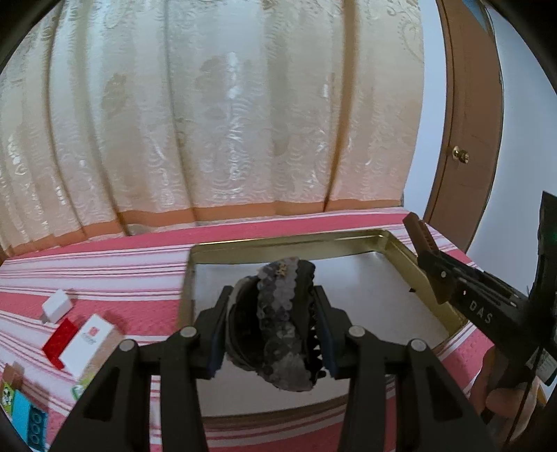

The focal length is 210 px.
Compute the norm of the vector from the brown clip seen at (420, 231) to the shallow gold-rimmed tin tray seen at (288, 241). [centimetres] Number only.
16.2
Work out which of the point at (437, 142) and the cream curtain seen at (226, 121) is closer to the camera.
cream curtain seen at (226, 121)
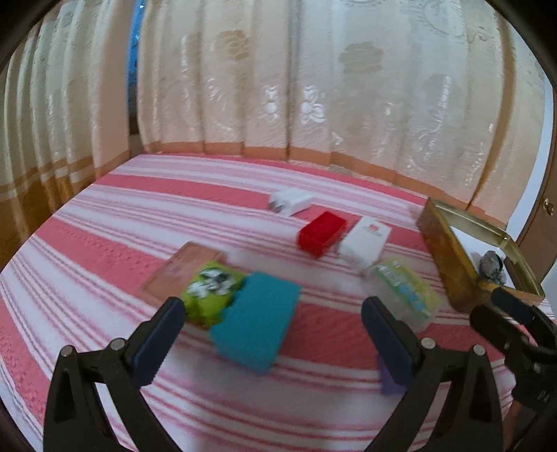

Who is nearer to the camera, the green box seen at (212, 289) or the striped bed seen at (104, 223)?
green box
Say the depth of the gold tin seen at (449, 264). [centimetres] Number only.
19.4
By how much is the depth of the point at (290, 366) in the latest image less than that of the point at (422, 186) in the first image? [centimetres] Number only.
46.0
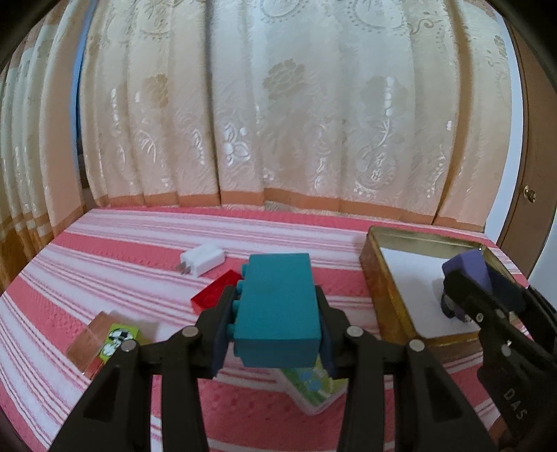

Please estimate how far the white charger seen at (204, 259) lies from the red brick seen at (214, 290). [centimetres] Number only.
5.6
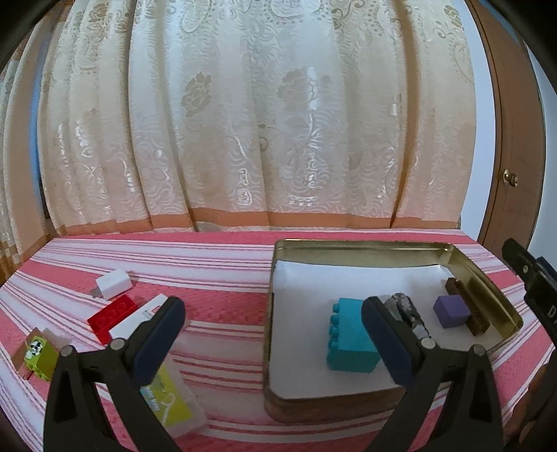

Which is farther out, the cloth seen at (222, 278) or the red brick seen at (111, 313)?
cloth
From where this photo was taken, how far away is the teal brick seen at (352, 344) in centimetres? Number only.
13.9
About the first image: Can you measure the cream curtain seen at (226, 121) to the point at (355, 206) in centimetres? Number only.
33.9
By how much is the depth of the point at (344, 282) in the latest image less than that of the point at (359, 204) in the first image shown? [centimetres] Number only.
21.8
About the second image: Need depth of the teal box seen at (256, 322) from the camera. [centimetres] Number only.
12.4
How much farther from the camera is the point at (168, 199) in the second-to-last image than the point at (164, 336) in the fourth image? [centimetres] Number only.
34.5
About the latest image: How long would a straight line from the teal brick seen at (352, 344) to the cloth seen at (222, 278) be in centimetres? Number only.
18.7
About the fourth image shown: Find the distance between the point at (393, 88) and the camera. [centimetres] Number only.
26.8
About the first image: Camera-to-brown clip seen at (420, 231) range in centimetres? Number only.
17.7
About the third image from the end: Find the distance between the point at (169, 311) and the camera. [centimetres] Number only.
8.8
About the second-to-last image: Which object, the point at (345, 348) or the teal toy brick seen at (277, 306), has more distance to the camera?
teal toy brick seen at (277, 306)
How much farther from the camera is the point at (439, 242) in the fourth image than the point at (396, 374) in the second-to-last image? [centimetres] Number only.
19.5
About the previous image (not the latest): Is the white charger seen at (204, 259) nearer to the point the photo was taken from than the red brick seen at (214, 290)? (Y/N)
N
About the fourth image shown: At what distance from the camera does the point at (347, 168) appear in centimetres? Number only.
35.6
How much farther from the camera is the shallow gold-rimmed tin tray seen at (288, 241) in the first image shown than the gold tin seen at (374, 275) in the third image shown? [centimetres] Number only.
4.7
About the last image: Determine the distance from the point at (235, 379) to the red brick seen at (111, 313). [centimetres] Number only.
15.1
